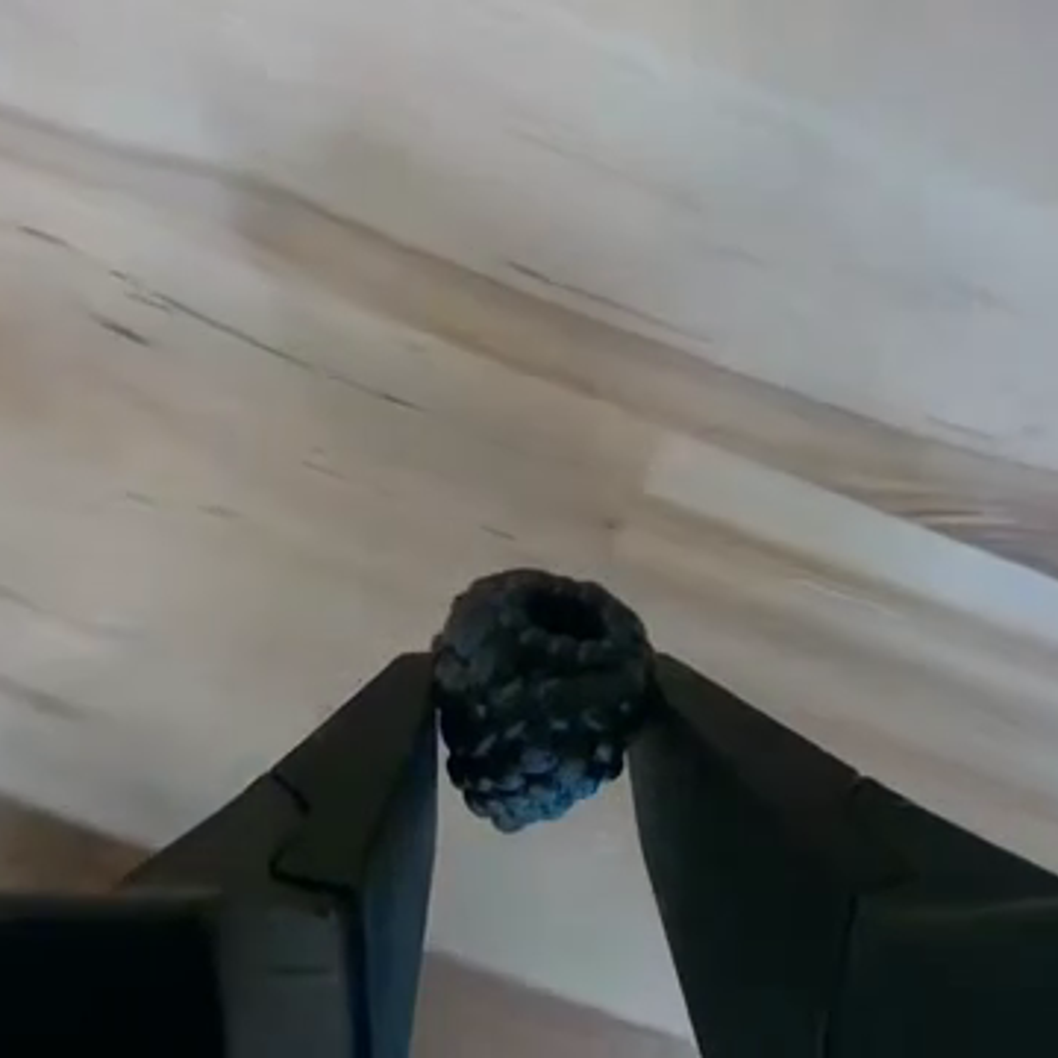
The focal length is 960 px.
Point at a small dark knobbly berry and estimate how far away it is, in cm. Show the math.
Location: (542, 697)
Endpoints: (522, 567), (570, 807)
Size in pixels = sqrt((570 - 522)^2 + (807 - 567)^2) = 245 px
Actual size: about 2.5 cm
Distance from the camera = focal length * actual size / size in pixels = 960 * 2.5 / 245 = 9.8 cm
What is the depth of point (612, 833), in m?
0.136
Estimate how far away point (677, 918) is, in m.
0.089
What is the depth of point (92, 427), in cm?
12.5
